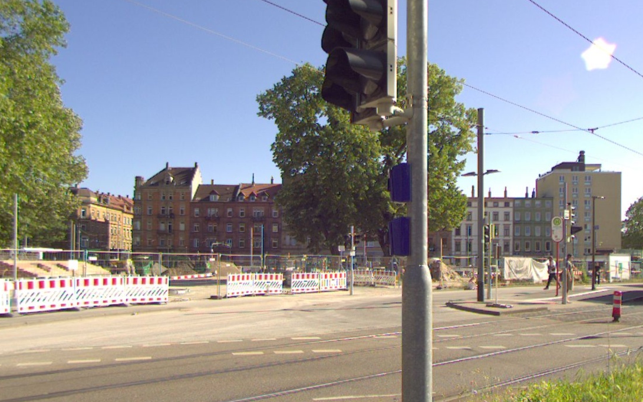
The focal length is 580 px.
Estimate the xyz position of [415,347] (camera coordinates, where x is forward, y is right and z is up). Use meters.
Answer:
(9.59, 1.58, -2.37)

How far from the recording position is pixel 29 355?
8.90 m

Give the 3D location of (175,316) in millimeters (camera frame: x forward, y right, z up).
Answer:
(15714, -3991, -3035)

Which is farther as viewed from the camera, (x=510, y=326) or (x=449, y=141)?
(x=449, y=141)

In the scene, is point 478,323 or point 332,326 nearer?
point 332,326

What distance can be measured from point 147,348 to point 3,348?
2521 millimetres

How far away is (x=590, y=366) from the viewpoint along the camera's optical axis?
7.98 metres

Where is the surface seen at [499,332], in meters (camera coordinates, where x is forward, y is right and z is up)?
(11.94, 3.74, -2.64)

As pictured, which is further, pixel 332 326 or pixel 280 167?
pixel 280 167

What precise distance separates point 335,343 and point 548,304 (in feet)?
39.4

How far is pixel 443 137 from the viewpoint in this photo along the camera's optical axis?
56.0 m

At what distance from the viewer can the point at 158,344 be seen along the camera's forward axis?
1021 centimetres

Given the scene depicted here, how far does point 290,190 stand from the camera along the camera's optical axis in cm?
5392

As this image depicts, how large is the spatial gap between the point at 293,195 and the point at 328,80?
167 ft

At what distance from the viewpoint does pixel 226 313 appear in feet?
54.1

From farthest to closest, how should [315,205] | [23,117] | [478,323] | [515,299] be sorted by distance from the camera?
[315,205]
[23,117]
[515,299]
[478,323]

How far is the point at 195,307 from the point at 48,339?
29.3 ft

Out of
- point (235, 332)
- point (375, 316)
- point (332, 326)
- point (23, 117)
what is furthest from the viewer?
point (23, 117)

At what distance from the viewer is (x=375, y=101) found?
9.62 feet

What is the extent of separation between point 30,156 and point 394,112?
3217 cm

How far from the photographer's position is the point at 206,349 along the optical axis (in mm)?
9402

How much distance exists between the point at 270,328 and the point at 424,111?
1006cm

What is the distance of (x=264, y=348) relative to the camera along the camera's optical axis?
9.55 m
